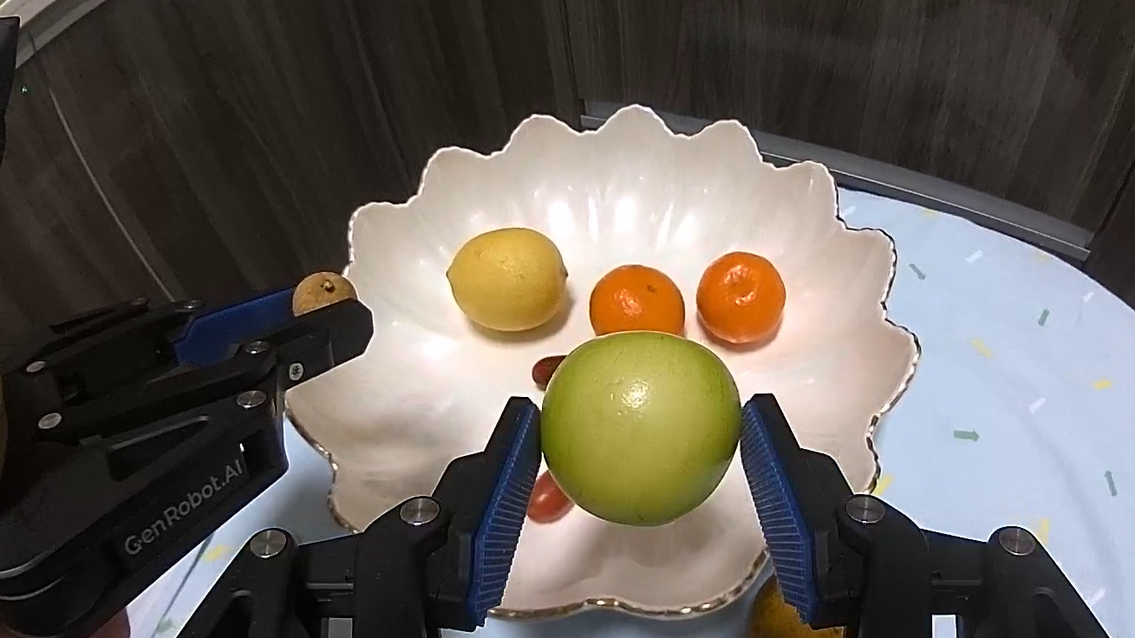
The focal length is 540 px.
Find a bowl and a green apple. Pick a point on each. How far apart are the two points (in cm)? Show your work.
Bowl: at (620, 192), depth ≈ 32.6 cm
Green apple: at (639, 412), depth ≈ 10.5 cm
Gap across the image ≈ 7.6 cm
Depth gap = 32.6 − 10.5 = 22.1 cm
Straight-line distance = √(gap across the image² + depth gap²) = √(7.6² + 22.1²) = 23.4 cm
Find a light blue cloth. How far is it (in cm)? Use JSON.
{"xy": [1048, 412], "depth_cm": 22.5}
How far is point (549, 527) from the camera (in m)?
0.206
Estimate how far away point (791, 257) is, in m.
0.280
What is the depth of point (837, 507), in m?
0.078
